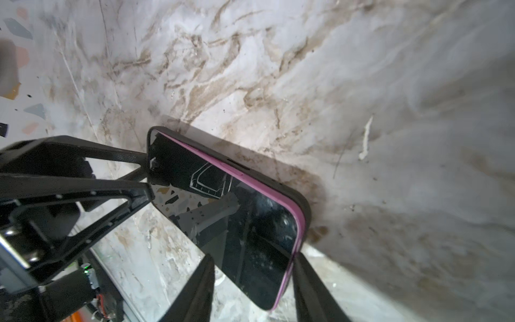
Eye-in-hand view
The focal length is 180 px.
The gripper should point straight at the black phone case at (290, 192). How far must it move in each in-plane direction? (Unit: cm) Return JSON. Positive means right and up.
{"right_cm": 2.1, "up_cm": 2.8}

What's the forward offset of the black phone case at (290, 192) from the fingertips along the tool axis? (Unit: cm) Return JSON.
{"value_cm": 1.8}

